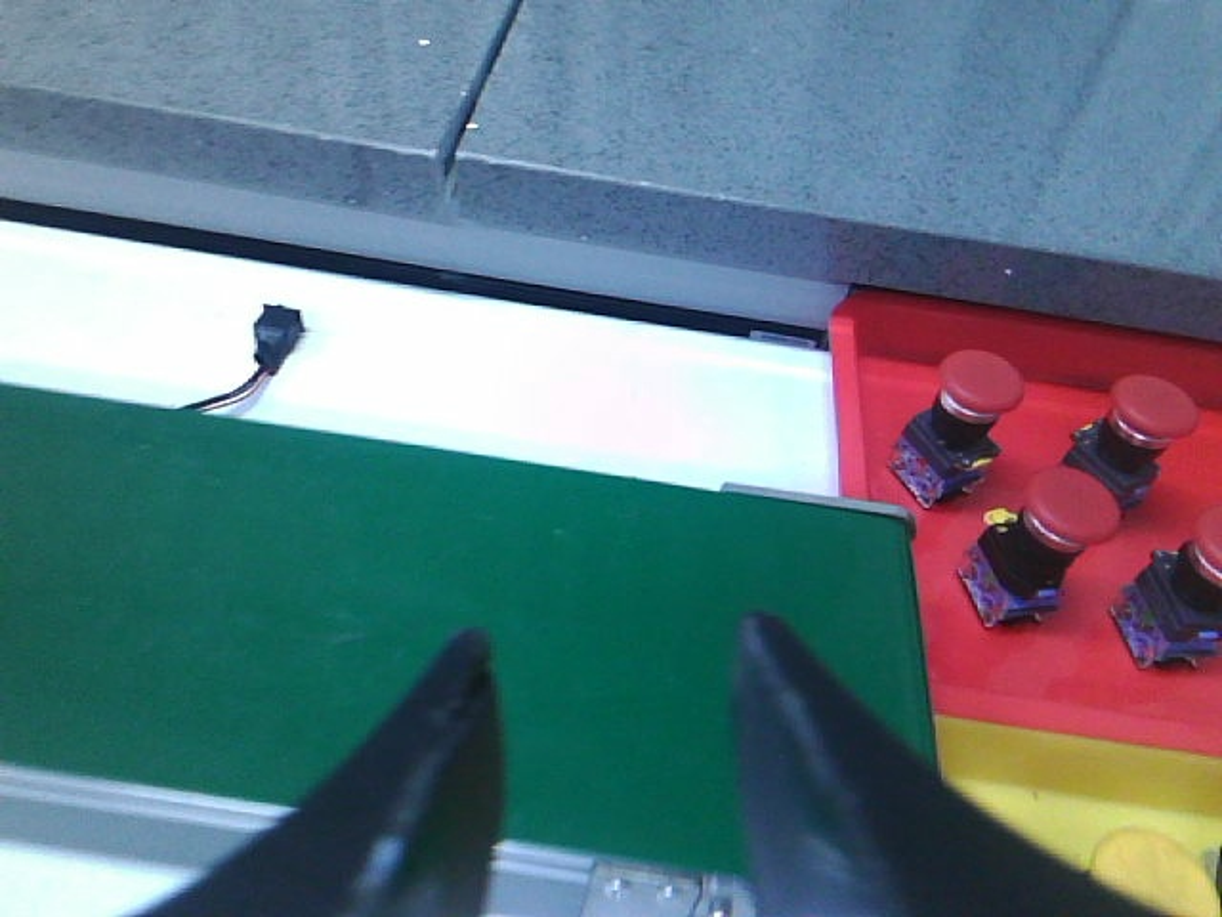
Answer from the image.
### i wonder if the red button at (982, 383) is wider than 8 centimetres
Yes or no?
No

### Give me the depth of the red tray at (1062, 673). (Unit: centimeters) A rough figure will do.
41 centimetres

